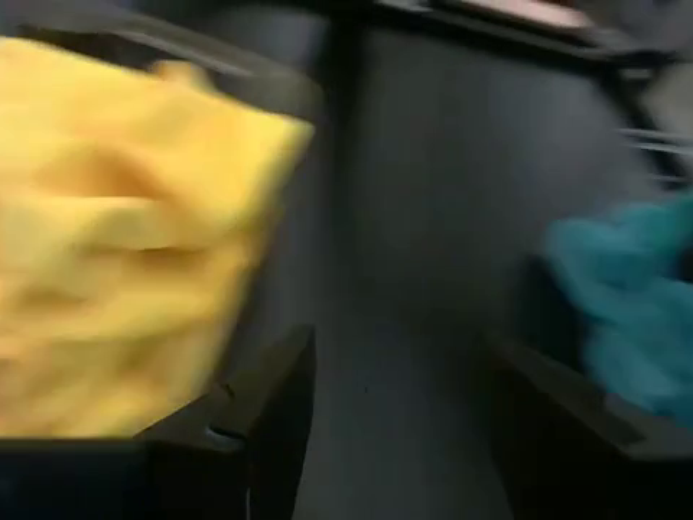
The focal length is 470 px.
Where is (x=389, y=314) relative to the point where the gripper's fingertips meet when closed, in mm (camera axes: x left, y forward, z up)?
(-16, 204, -17)

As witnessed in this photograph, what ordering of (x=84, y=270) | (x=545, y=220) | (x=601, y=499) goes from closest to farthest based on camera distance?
(x=601, y=499)
(x=84, y=270)
(x=545, y=220)

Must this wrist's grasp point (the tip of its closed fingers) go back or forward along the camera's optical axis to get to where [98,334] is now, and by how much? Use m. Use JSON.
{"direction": "forward", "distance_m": 0.053}

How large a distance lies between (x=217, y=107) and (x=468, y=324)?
212mm

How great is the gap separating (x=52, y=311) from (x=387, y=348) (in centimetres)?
19.2

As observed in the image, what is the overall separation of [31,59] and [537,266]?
352mm

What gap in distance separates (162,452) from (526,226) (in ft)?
1.33

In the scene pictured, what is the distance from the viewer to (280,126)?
0.830 ft

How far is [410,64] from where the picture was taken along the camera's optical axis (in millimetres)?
515

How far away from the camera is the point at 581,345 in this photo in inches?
13.24

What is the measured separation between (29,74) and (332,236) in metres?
0.20

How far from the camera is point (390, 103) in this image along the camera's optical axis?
460mm

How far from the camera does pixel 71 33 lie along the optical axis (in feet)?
1.26

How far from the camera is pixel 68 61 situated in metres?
0.21

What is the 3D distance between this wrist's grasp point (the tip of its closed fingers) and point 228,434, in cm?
5.8

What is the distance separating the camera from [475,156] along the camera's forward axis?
17.43 inches

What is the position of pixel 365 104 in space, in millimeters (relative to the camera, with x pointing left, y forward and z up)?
(-19, 448, 149)

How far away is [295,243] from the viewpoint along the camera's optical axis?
0.33 metres

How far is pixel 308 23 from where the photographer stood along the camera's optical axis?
0.51 meters

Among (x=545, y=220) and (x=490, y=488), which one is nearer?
(x=490, y=488)

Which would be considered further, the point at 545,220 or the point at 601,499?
the point at 545,220

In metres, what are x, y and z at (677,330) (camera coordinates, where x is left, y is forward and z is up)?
(-0.189, 0.260, -0.040)

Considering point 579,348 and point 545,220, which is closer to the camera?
point 579,348

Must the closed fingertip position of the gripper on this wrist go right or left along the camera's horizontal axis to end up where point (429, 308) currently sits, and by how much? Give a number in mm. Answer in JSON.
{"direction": "right", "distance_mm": 45}

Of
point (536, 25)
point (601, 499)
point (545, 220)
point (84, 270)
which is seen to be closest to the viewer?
point (601, 499)

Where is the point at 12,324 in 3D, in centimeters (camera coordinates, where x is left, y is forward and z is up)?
(10.7, 15.0, -2.1)

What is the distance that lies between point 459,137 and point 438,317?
8.37 inches
